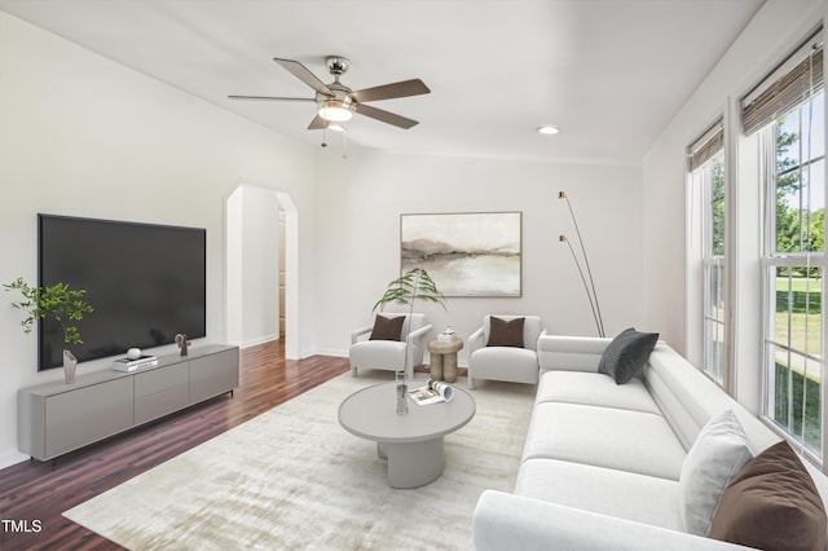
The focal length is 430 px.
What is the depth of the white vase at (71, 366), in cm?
301.2
